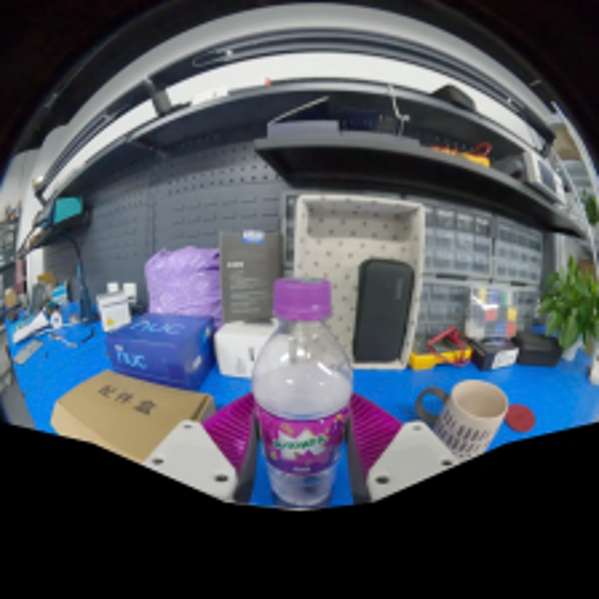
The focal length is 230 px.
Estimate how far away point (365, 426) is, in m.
0.107
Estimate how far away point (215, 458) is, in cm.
7.2
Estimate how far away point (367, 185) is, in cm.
61.2
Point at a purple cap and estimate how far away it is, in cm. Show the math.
Location: (295, 298)
Endpoints: (274, 299), (330, 299)
Span in pixels = 330 − 274 = 56 px
Actual span ≈ 2.7 cm
Depth = focal length × actual span ÷ span in pixels = 230 × 2.7 ÷ 56 = 11.1 cm
